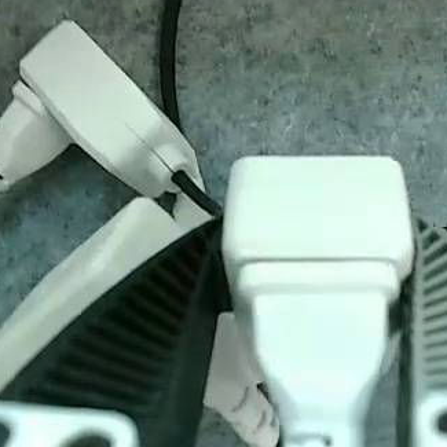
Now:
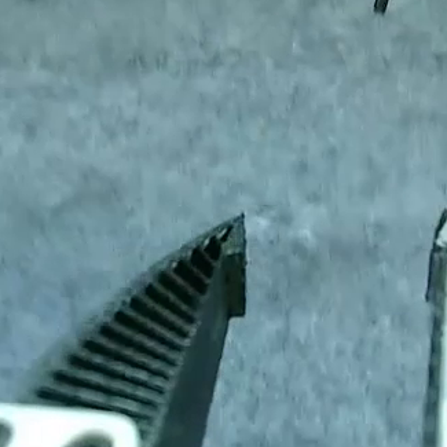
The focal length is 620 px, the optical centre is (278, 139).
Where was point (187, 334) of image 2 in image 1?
on the gripper
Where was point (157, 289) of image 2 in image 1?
on the gripper
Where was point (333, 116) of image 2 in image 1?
out of view
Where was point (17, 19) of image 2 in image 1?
out of view
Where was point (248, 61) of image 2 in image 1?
out of view
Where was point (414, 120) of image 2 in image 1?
out of view
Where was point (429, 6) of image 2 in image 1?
out of view
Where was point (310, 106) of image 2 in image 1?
out of view
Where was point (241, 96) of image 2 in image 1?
out of view
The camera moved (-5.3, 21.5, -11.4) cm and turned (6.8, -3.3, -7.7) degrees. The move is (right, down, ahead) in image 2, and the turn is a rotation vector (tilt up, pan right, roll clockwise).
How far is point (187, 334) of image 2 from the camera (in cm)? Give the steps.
Match in image 1: it moves with the camera, so can't triangulate
Depth by eye ≈ 9.6 cm
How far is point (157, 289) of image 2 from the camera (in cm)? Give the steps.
Match in image 1: it moves with the camera, so can't triangulate
Depth by eye ≈ 10.4 cm
